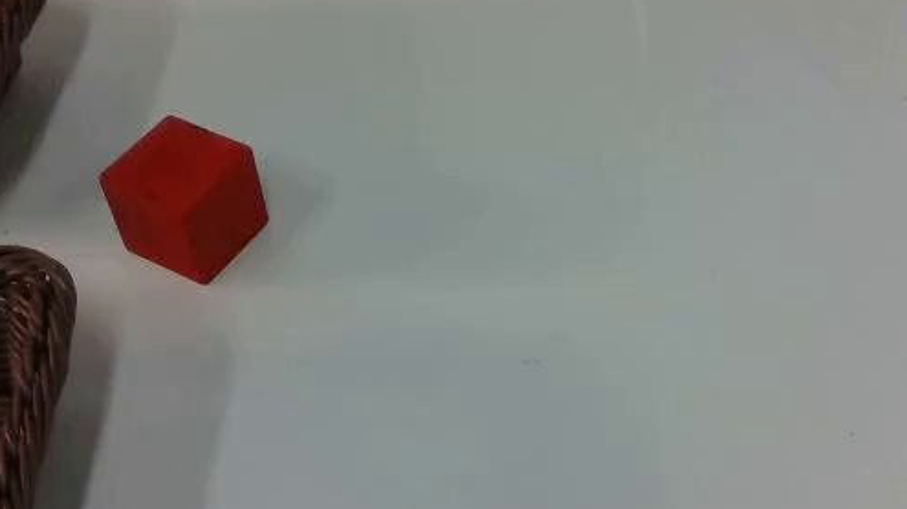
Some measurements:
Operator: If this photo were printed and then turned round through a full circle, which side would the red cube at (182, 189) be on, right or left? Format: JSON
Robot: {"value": "left"}
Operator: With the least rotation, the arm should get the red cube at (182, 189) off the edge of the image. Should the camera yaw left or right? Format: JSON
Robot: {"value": "right"}
